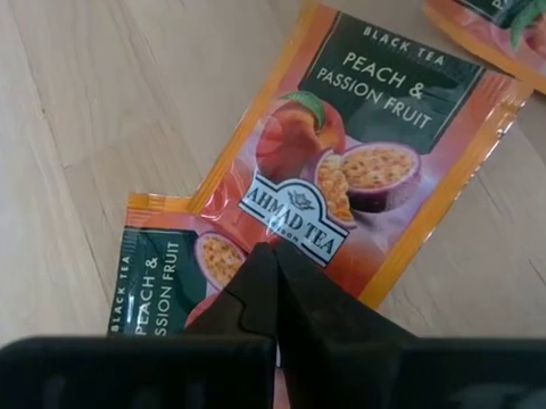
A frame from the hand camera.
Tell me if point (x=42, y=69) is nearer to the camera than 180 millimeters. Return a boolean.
true
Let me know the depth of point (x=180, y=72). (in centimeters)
12.6
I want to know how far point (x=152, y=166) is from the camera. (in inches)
4.8
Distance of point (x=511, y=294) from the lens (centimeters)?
10.6
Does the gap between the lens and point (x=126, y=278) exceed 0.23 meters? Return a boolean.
false
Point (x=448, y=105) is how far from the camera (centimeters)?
9.5
